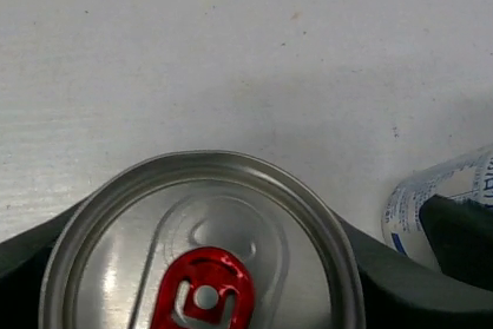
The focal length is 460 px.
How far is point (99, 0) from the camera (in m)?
0.230
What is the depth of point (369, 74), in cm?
23.8
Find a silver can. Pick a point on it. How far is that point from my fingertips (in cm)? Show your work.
Where the fingertips would meet: at (205, 197), depth ~ 14.9 cm
Silver can: at (203, 287), depth ~ 8.0 cm
Ahead = object depth - fingertip depth = 8.0 - 14.9 = -6.9 cm
Right of the fingertips ~ 0.2 cm
Down from the fingertips ~ 0.7 cm
Distance = sqrt(ahead**2 + right**2 + down**2) = sqrt((-6.9)**2 + 0.2**2 + 0.7**2) = 6.9 cm
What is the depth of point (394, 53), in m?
0.243
